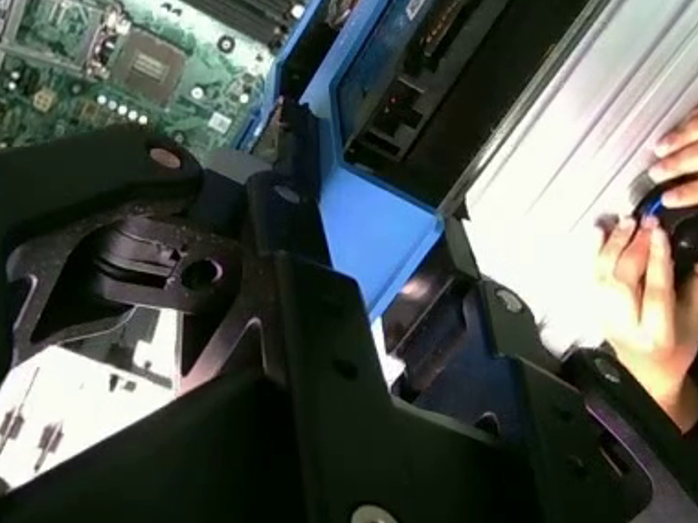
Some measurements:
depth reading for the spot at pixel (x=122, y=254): 0.101 meters
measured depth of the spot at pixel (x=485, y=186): 0.552 meters
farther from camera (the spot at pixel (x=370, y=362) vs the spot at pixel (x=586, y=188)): the spot at pixel (x=586, y=188)
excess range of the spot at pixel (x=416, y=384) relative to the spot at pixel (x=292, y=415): 0.054 meters
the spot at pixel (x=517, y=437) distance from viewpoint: 0.093 meters
